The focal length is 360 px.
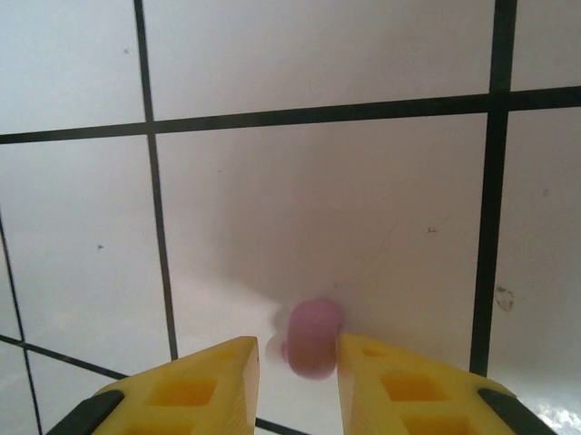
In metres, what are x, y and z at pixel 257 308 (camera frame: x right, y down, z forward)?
(-0.010, 0.027, 0.113)

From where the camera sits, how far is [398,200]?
88 mm

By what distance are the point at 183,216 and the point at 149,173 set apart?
0.019m

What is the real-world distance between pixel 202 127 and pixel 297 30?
39 millimetres

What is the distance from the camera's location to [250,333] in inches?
4.55

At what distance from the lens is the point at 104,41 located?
11.8 centimetres

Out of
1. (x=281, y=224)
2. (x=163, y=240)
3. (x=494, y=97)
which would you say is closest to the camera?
(x=494, y=97)

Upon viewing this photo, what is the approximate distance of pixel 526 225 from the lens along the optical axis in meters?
0.078

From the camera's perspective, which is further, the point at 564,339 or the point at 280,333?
the point at 280,333

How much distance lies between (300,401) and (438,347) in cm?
4.8

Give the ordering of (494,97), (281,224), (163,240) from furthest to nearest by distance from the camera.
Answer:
(163,240)
(281,224)
(494,97)

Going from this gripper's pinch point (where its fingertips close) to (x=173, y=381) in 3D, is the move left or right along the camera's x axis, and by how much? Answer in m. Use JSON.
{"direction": "left", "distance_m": 0.025}

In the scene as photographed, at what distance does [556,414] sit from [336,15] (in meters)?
0.107

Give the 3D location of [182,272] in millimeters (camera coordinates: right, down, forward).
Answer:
(-37, 18, 123)

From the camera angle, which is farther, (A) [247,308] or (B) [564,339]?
(A) [247,308]

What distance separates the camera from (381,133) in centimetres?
8.7

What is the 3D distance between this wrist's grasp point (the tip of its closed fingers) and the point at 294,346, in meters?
0.003

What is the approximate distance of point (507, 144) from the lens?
7.6 centimetres

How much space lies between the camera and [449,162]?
0.082 metres

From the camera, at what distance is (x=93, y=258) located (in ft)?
0.466

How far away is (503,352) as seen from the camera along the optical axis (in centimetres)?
8.5

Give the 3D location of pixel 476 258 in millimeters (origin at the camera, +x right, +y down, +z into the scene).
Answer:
(43, 9, 83)

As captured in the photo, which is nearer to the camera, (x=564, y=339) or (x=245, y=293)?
(x=564, y=339)

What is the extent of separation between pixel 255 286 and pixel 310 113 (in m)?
0.054

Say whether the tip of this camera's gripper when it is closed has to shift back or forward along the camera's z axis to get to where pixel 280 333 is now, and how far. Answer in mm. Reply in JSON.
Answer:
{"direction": "forward", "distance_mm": 17}

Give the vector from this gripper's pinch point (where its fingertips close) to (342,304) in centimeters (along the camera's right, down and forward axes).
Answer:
(1.3, -1.1, 0.7)

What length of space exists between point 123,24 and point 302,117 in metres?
0.070
